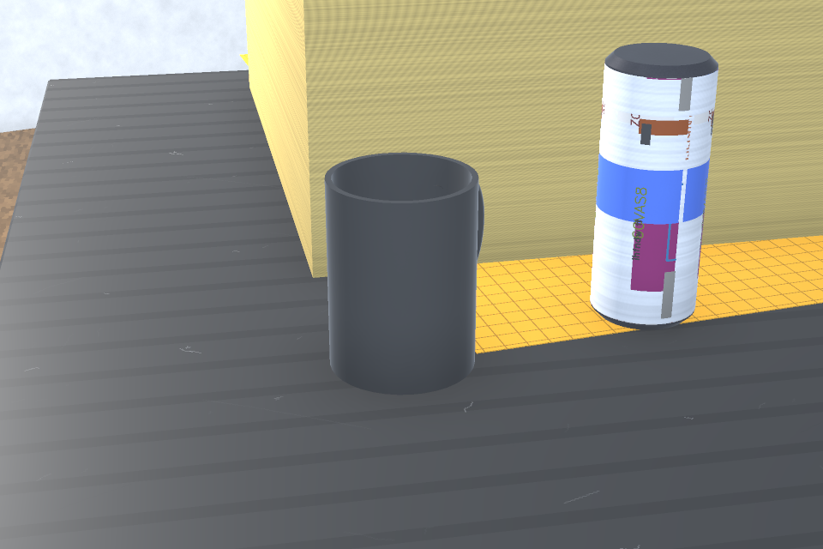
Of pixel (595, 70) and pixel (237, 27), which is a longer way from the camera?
pixel (237, 27)
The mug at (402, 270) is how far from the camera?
55.1 centimeters
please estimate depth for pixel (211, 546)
47.1 centimeters
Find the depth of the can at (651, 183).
60.1 centimeters
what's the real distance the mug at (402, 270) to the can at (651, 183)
13.4 centimeters
